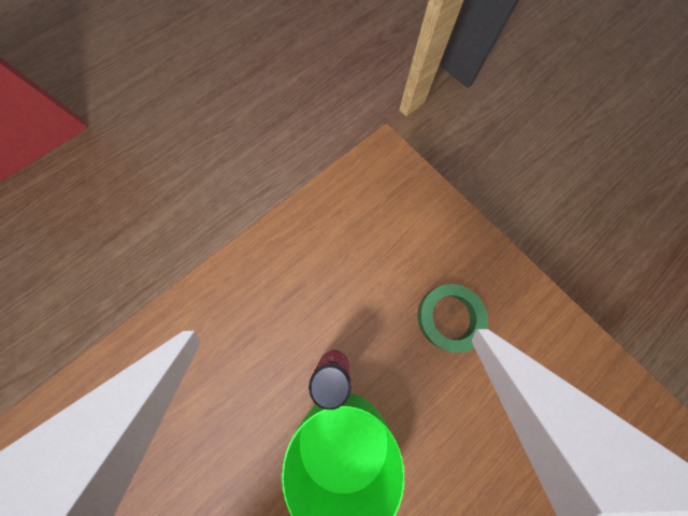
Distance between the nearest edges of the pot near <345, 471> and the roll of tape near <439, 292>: 5.6 inches
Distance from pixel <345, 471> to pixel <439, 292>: 12.9 inches
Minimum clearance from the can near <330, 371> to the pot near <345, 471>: 0.4 inches
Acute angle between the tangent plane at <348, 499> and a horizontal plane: 83 deg
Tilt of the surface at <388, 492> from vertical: 4 deg
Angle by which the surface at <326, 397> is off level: 0 deg
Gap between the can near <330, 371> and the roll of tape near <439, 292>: 5.5 inches
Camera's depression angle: 77 deg
